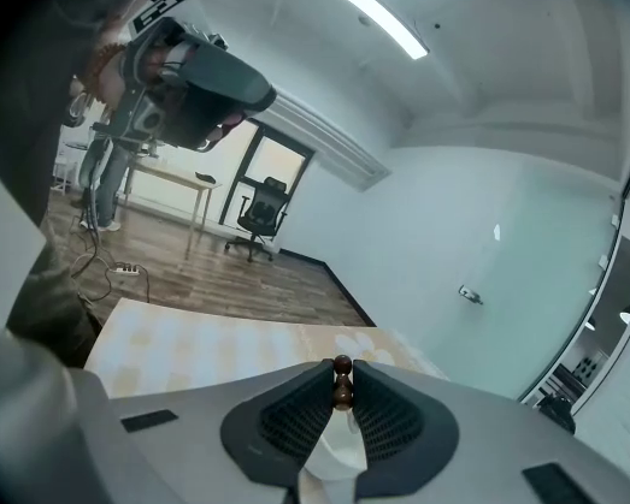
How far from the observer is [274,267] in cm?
265.7

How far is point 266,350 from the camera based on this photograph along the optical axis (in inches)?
12.11

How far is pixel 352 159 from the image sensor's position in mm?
2799

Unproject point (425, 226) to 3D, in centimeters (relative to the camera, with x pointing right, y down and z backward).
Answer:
(120.4, -30.1, -177.8)

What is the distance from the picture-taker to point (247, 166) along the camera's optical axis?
109.64 inches

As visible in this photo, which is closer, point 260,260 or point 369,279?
point 369,279

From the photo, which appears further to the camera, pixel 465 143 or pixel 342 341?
pixel 465 143

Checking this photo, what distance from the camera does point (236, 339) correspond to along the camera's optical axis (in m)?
0.302

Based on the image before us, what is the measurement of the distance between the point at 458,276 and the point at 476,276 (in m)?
0.163

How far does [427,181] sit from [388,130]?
1472 millimetres

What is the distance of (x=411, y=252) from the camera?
6.054 ft

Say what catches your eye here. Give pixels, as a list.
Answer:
- spoon [341,392]
- white cup [337,449]

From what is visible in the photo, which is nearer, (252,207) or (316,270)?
(252,207)

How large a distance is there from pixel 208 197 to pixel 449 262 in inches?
121.83

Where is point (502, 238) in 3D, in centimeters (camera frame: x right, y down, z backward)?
(149.4, -14.9, -102.1)

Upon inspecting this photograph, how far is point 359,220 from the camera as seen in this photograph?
294.8 centimetres

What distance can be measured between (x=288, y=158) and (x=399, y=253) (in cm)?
230.5

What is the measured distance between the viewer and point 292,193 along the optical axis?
119.97 inches
